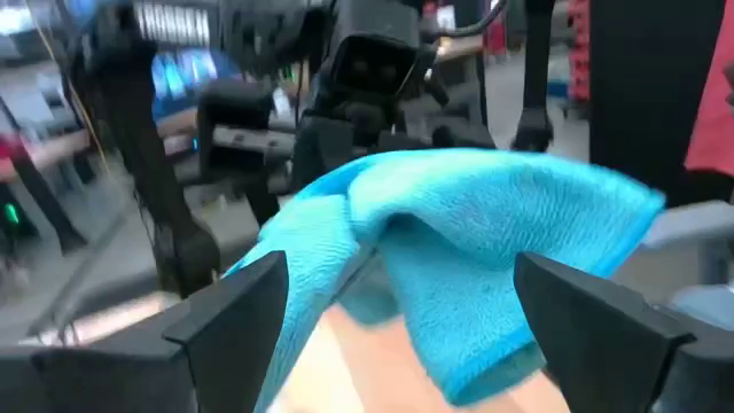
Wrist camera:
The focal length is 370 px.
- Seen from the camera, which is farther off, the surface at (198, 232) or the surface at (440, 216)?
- the surface at (198, 232)
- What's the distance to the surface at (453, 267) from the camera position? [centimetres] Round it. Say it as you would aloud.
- thirteen centimetres
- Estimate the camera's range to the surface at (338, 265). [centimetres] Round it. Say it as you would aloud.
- thirteen centimetres
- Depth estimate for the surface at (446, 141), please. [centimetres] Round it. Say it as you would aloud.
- twenty-five centimetres
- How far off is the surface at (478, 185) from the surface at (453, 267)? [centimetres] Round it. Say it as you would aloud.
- three centimetres
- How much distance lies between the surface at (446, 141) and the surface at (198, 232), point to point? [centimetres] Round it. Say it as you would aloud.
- forty-two centimetres
